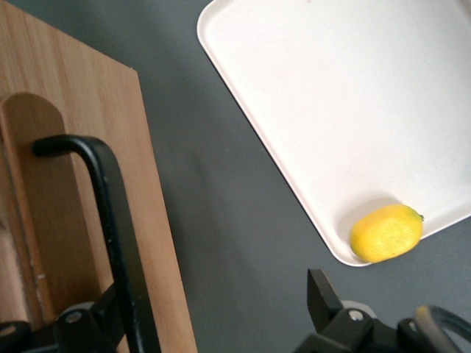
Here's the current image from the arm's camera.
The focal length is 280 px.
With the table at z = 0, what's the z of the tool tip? About 23.1 cm
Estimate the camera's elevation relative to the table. About 37.4 cm
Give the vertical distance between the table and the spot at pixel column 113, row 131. About 20.1 cm
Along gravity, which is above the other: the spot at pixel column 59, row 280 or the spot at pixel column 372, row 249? The spot at pixel column 59, row 280
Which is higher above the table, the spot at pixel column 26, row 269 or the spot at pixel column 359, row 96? The spot at pixel column 26, row 269
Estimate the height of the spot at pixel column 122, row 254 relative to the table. About 28.2 cm
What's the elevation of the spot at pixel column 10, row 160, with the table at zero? About 28.3 cm
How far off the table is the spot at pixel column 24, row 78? About 25.9 cm
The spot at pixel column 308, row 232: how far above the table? About 0.0 cm
